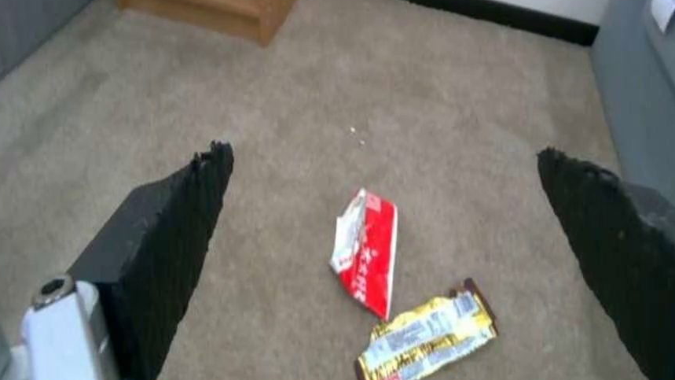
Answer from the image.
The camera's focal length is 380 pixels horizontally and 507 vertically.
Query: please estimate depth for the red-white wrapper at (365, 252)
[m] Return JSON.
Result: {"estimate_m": 0.585}
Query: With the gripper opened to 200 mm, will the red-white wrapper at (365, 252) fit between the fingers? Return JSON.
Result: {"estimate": true}
